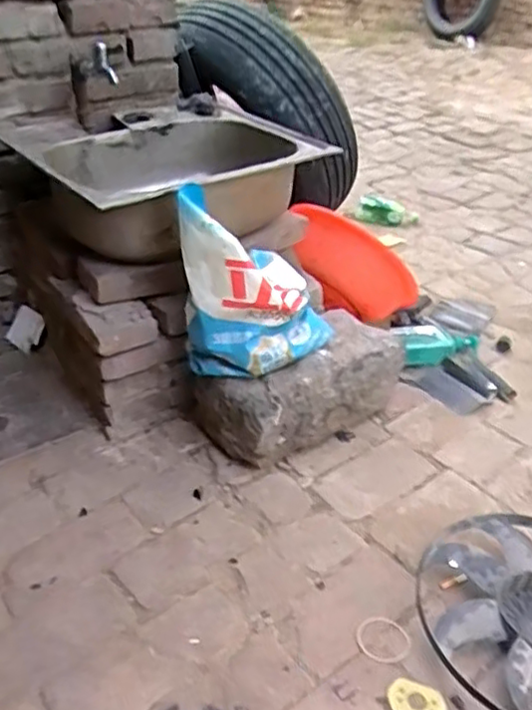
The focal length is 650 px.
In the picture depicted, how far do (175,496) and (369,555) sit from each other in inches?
13.50

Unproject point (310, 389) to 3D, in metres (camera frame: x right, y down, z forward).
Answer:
(0.076, 0.060, 1.133)

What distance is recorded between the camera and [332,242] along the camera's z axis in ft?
4.619

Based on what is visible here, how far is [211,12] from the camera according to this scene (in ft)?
4.897

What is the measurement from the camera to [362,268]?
144.2 centimetres

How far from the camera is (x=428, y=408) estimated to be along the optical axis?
139.1 cm

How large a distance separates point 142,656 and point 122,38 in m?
1.095

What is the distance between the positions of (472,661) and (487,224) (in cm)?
158.2

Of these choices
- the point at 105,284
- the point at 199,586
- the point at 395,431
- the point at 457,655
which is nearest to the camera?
the point at 457,655

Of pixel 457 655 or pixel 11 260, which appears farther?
pixel 11 260

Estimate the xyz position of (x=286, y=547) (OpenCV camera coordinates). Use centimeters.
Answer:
(3.3, 31.2, 105.7)

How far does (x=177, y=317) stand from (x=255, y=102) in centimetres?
55.9

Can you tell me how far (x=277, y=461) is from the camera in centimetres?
118.6

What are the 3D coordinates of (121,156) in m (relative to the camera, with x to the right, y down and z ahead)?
(-0.288, -0.394, 1.301)

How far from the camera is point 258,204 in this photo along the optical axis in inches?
48.17

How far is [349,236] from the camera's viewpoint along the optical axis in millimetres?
1439

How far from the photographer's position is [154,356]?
1.209 m

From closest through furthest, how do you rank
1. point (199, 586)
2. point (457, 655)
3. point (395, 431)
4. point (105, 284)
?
1. point (457, 655)
2. point (199, 586)
3. point (105, 284)
4. point (395, 431)

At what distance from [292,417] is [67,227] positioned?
53.1cm

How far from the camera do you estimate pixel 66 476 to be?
1168 millimetres

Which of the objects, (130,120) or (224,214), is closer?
(224,214)

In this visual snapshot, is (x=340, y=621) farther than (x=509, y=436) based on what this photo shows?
No

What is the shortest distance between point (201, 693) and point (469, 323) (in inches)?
45.08
